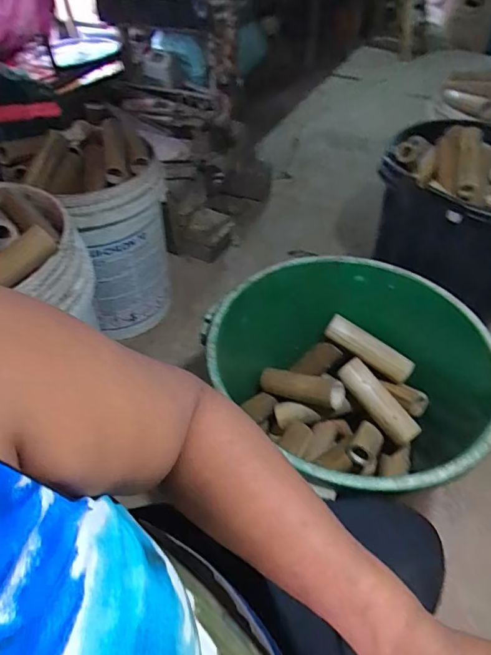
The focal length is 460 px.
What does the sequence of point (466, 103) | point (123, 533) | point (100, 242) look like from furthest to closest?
point (466, 103), point (100, 242), point (123, 533)

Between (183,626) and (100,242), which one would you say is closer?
(183,626)

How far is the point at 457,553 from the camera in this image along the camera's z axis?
3.333 ft

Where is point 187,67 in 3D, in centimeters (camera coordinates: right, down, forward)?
(-25.5, -113.5, 200.2)

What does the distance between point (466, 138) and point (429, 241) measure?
0.923 ft

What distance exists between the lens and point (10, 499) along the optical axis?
189mm

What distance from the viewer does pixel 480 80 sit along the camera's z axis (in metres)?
1.337

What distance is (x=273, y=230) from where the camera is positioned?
1763 millimetres

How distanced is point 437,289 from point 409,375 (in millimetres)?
201

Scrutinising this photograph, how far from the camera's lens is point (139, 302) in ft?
4.419

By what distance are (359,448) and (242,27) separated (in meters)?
1.670

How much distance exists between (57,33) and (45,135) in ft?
5.174

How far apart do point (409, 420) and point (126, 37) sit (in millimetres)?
2095

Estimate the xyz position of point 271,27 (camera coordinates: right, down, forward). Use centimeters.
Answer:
(13.3, -150.6, 230.1)

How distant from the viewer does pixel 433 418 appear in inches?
35.99

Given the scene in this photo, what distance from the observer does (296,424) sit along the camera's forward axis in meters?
0.938

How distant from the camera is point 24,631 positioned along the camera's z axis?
180 millimetres

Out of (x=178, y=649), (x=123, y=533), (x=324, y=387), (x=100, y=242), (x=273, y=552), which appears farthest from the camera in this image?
(x=100, y=242)

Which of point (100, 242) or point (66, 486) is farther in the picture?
point (100, 242)

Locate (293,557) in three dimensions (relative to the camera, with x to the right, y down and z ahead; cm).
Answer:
(3.1, 15.0, 29.7)

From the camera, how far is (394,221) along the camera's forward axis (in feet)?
3.784

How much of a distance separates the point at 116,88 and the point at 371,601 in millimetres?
2104
